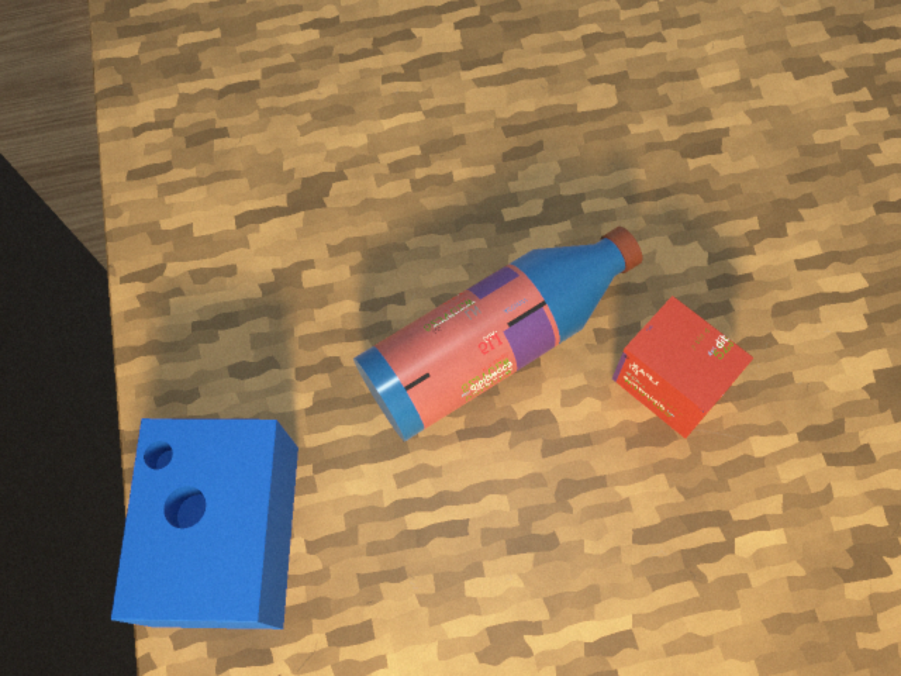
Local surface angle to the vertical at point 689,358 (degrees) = 90
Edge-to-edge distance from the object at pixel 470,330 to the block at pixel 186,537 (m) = 0.06
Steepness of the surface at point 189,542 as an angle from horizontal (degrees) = 0
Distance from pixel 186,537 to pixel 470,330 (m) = 0.21
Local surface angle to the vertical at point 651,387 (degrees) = 0
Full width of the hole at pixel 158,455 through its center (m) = 0.02
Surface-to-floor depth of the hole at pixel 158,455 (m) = 0.02
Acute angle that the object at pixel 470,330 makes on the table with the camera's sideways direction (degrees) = 33
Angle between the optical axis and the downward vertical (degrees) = 22
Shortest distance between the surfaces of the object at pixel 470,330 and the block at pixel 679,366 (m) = 0.03
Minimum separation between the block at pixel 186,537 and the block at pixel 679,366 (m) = 0.22
